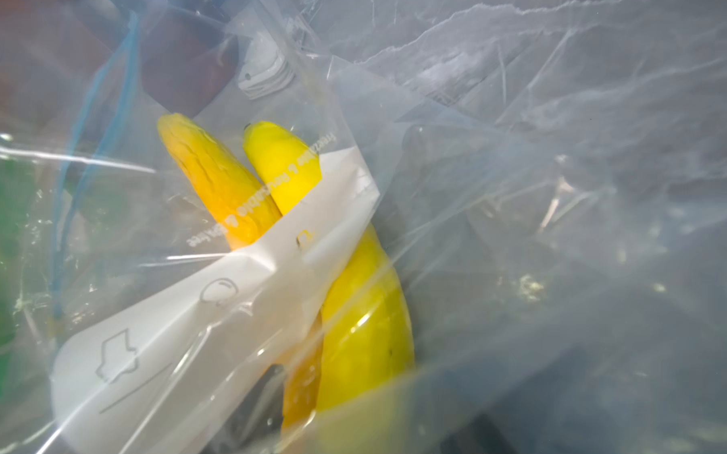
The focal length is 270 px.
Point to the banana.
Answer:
(357, 324)

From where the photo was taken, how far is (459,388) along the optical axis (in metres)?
0.099

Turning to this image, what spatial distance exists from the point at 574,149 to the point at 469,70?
0.064 m

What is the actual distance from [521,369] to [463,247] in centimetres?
4.5

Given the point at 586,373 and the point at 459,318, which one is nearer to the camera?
the point at 586,373

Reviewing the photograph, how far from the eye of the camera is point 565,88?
0.376ft

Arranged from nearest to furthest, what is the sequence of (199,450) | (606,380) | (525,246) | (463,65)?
(199,450), (606,380), (525,246), (463,65)

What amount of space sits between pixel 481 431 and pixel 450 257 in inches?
2.42

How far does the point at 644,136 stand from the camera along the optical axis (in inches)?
3.84

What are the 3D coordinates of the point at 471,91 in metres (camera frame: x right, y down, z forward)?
(0.053, -0.063, 0.136)

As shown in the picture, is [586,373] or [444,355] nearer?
[586,373]

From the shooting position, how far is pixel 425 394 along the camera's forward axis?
0.096m

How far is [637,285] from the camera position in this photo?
0.087 m

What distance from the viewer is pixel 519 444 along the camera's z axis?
0.090 metres

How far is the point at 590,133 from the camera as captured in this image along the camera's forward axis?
0.347 feet

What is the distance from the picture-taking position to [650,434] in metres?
0.077

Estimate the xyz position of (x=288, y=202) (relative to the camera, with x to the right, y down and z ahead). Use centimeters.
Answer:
(-3.4, -1.1, 12.2)

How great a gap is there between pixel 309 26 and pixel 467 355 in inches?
10.04
